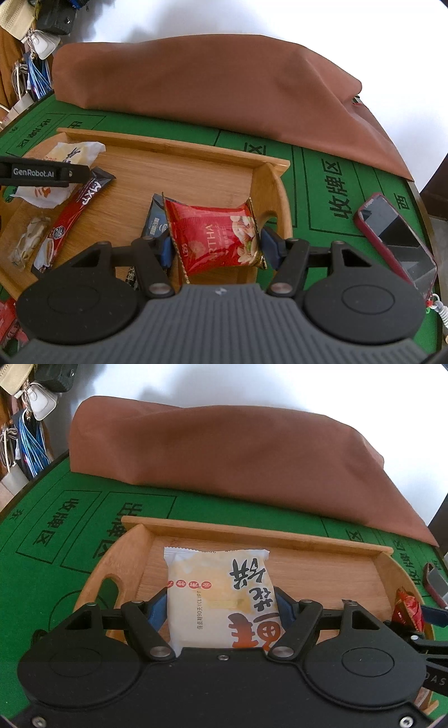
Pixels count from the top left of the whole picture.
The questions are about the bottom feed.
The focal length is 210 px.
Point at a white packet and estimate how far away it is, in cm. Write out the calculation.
Position in the image: (221, 588)
Edge pixels: (167, 601), (274, 594)
Size in the image = √((274 − 167)² + (601 − 594)²) = 107 px
Physical size ≈ 7.0 cm
Distance = focal length × physical size / size in the image = 210 × 7.0 / 107 = 13.7 cm
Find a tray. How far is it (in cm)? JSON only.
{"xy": [252, 535], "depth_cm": 22.8}
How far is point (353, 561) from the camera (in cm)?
23.6
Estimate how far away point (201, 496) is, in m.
0.313
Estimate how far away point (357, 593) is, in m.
0.201
